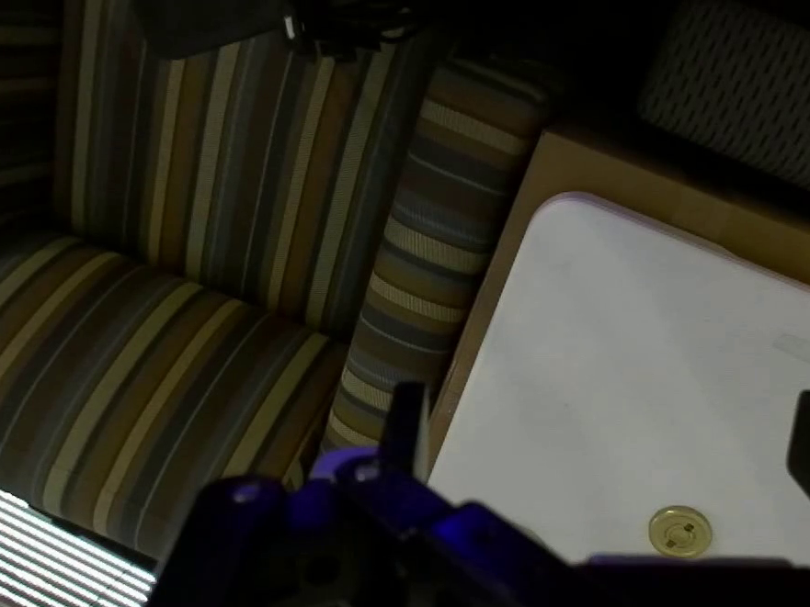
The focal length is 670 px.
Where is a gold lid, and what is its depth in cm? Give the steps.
Pixel: (679, 526)
Opposite edges: (649, 532), (711, 532)
Size in the image = 711 − 649 = 62 px
Physical size ≈ 6.6 cm
Distance = focal length × physical size / size in the image = 670 × 6.6 / 62 = 71.3 cm
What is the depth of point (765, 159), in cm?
66.7
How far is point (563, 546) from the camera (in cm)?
80.1
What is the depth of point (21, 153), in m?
0.990
